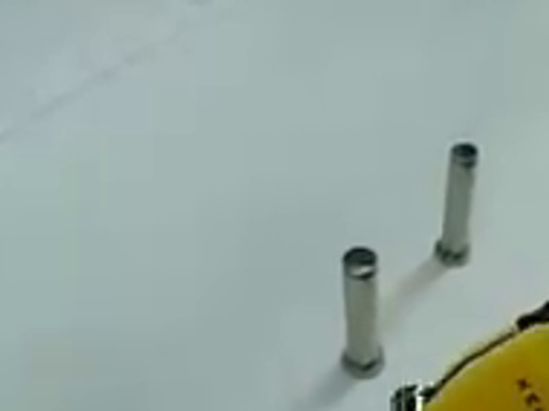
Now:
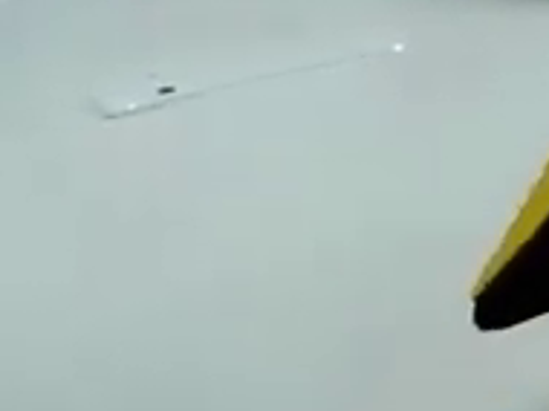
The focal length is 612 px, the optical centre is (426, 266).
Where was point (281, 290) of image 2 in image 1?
[73, 332]
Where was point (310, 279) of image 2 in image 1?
[94, 316]
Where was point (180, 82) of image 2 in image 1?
[5, 114]
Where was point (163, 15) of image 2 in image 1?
out of view
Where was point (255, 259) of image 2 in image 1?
[56, 304]
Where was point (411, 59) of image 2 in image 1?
[211, 32]
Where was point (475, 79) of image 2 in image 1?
[267, 44]
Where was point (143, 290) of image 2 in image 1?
out of view
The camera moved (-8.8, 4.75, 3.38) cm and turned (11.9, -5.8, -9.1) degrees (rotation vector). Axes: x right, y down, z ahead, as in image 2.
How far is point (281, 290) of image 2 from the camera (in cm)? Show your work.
Match in image 1: (73, 332)
Lens distortion: too large to triangulate
Depth: about 21.2 cm
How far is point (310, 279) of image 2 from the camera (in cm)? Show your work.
Match in image 1: (94, 316)
Lens distortion: too large to triangulate
Depth: about 21.9 cm
